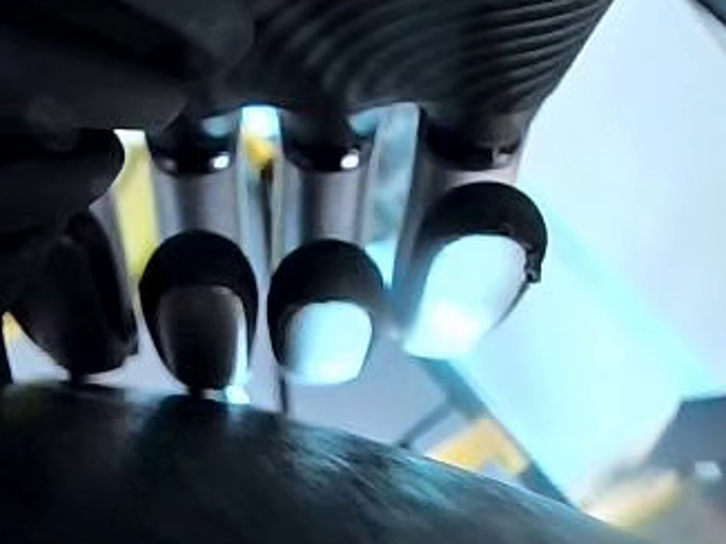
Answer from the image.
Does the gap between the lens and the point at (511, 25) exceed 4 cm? yep
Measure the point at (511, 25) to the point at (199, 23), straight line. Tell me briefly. Estimated: 3.9 cm.
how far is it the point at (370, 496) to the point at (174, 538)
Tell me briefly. I get 2.3 cm.
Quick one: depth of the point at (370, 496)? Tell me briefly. Somewhere near 7.1 cm.
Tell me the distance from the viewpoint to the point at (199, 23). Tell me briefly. About 5.7 cm.
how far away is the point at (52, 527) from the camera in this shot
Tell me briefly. It's about 5.6 cm away.
